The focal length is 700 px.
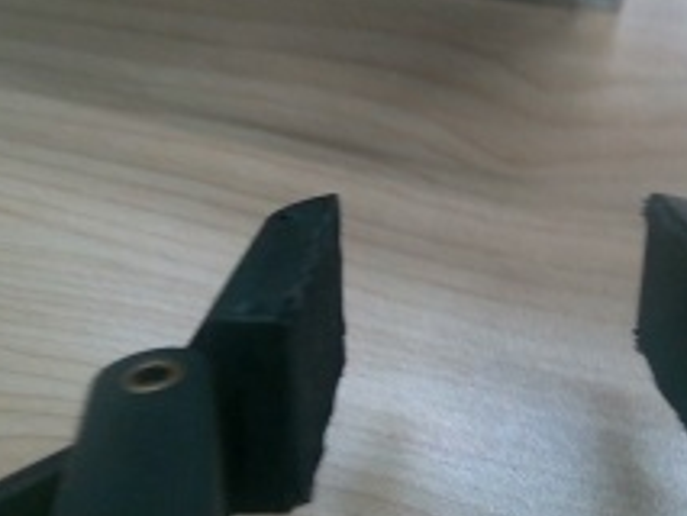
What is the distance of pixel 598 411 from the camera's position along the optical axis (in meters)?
0.12

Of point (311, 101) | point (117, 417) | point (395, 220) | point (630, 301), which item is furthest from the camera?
point (311, 101)

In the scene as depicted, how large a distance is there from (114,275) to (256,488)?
94 mm

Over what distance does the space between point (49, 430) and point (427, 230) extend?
83 millimetres

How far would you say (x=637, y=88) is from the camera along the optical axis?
0.16 m

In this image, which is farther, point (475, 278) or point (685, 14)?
point (685, 14)

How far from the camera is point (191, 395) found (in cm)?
6.8

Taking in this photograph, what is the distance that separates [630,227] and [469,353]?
4.5 cm

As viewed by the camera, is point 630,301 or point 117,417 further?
point 630,301

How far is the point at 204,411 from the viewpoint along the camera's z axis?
0.216ft

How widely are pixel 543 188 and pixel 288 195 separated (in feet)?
0.19

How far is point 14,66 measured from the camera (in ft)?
0.67

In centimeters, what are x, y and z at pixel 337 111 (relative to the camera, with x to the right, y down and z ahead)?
(-0.1, -3.7, 17.5)

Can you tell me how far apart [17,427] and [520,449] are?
0.09 meters

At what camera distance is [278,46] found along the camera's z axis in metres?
0.19

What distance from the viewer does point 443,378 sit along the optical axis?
133 mm

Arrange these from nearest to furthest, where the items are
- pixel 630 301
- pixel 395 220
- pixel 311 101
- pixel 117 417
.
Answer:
pixel 117 417 → pixel 630 301 → pixel 395 220 → pixel 311 101

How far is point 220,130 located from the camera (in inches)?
6.99

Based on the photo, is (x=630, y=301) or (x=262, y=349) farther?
(x=630, y=301)

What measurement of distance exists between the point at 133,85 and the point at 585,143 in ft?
0.39

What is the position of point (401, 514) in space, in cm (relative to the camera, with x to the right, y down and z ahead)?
(1.0, 4.3, 12.1)

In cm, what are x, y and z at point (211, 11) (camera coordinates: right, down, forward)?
(-3.8, -7.2, 20.5)

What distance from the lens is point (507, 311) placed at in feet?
0.45
